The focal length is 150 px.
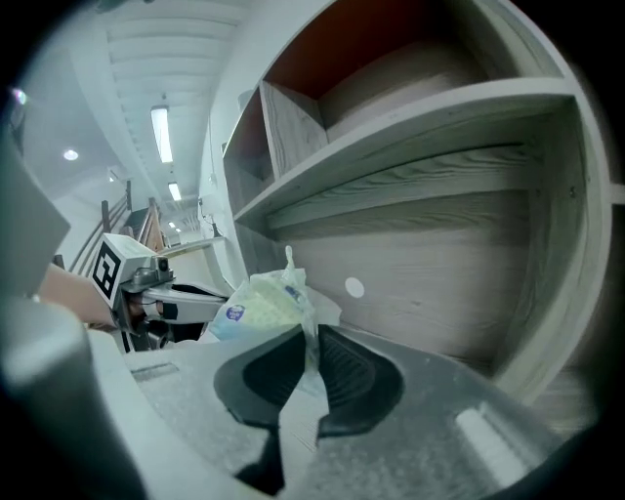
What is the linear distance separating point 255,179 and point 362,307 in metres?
0.52

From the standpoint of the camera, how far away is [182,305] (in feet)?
0.41

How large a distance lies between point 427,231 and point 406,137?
142mm

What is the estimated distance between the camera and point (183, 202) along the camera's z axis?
3.28 metres

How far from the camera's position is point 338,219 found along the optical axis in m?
0.30

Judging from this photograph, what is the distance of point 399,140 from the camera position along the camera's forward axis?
10.3cm

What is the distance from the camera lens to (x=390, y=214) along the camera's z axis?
0.22m

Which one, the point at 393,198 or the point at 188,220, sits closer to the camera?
the point at 393,198

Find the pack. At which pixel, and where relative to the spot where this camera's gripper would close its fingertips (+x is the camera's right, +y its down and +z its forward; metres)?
(259,305), offset (-0.045, 0.000, 0.026)

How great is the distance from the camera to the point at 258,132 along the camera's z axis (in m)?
0.32

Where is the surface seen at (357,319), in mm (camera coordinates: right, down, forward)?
(108, 169, 330)

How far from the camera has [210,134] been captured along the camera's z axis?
3.606ft

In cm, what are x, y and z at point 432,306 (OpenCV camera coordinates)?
(19.8, 9.3, 19.8)

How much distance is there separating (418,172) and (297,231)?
31.8 centimetres

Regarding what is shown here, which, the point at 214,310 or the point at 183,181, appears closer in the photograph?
the point at 214,310

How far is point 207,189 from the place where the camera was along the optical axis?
1.67 m

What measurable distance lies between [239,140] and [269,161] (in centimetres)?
11.5

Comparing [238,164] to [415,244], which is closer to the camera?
[415,244]
